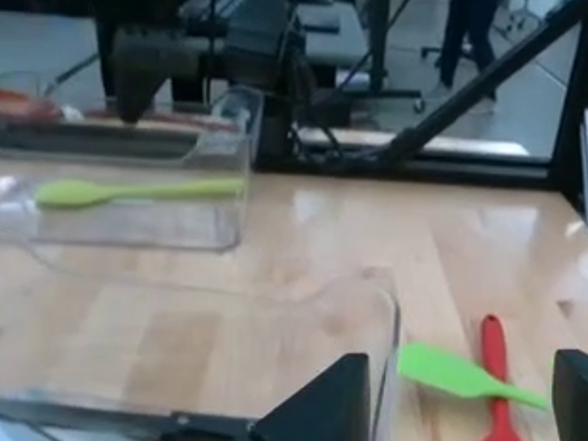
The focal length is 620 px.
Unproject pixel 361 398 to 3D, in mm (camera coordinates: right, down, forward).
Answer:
(10, 25, 87)

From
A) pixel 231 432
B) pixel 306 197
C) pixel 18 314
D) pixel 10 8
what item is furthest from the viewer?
pixel 10 8

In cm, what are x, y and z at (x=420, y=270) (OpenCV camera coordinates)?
(11.2, 4.3, 53.2)

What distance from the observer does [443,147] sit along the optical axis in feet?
2.52

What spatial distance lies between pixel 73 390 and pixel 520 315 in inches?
12.62

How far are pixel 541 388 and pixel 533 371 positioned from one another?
0.02 metres

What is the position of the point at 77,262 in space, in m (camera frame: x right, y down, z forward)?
(-0.169, 0.035, 0.526)

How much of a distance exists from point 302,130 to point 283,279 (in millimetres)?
280

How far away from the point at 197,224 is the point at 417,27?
436.0cm

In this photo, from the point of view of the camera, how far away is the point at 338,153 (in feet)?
2.36

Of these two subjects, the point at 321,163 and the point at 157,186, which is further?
the point at 321,163

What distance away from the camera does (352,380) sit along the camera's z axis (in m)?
0.09

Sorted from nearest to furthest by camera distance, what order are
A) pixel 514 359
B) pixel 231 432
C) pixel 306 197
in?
pixel 231 432, pixel 514 359, pixel 306 197

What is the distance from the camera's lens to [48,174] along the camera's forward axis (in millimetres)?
630

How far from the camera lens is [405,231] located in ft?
1.96

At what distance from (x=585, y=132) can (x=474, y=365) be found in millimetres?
403

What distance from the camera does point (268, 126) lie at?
714mm

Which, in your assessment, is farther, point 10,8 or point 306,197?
point 10,8

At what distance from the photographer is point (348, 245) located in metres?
0.57

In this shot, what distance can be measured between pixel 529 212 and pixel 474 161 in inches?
4.49

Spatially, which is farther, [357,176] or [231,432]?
[357,176]

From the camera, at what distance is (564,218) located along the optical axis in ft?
2.09

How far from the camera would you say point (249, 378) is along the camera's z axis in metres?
0.40
